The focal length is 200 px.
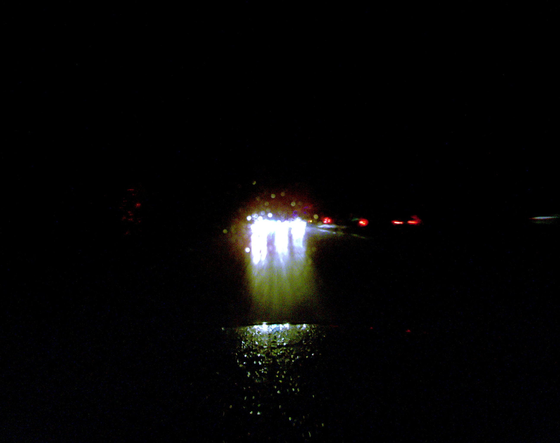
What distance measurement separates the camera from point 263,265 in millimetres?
7660

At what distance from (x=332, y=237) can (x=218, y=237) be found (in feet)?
45.4

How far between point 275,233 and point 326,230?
800 centimetres

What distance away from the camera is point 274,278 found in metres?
1.07

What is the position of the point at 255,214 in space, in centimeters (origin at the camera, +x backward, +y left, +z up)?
(-6555, 839, 319)

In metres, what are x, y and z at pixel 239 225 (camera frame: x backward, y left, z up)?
(-50.85, 10.73, -0.41)

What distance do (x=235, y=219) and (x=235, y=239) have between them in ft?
85.8

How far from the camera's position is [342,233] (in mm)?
22128

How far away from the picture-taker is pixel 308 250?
37.6 ft

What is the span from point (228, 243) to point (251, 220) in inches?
2083

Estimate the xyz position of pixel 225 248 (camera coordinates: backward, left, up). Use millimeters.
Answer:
(-13357, 3773, -1690)

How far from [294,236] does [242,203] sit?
24.9 metres

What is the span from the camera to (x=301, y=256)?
375 inches

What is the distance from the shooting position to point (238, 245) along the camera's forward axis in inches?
593

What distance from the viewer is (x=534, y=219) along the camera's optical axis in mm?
14119

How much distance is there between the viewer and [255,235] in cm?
2540

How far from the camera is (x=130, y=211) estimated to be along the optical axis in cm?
1595

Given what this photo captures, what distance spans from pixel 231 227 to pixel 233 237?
53.4 feet
